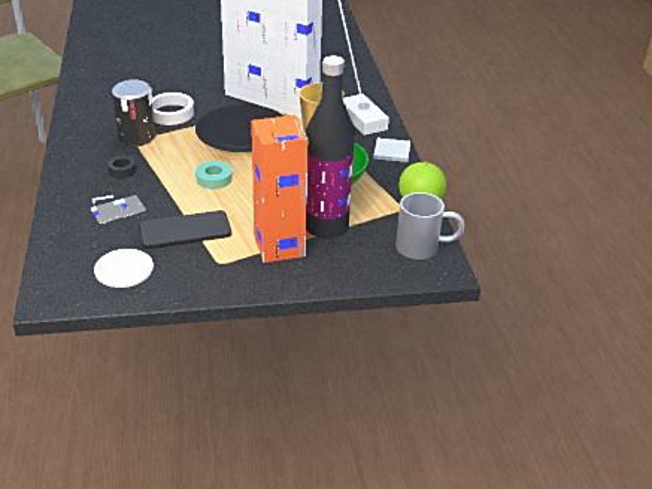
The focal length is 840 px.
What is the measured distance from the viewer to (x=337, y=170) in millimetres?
1332

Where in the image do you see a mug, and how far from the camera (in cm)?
(422, 230), 134.2 cm

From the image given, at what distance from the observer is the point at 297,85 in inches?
66.41

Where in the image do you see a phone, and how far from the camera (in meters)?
(184, 228), 1.406 meters

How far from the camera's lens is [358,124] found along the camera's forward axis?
5.535 feet

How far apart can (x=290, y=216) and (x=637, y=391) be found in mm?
1463

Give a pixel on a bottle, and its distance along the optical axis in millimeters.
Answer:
(330, 158), 1316 millimeters

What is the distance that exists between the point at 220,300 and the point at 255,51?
0.630m

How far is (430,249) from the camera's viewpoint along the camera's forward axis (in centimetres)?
137.2

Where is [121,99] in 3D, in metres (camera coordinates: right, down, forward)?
(-0.382, -0.273, 1.559)

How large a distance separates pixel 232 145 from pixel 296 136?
16.36 inches

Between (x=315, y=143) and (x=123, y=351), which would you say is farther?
(x=123, y=351)

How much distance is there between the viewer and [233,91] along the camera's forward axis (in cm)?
178.4

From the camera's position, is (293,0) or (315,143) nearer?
(315,143)

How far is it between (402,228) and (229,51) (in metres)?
0.615

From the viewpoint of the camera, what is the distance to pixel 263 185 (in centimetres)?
126.3

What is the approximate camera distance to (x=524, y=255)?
2.838m

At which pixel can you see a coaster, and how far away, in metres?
(123,267), 1.328 metres

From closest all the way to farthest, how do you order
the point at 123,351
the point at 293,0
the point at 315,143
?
the point at 315,143, the point at 293,0, the point at 123,351

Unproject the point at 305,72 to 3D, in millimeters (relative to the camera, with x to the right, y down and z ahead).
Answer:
(-42, -337, 1660)

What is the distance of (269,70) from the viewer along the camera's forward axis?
5.592 ft
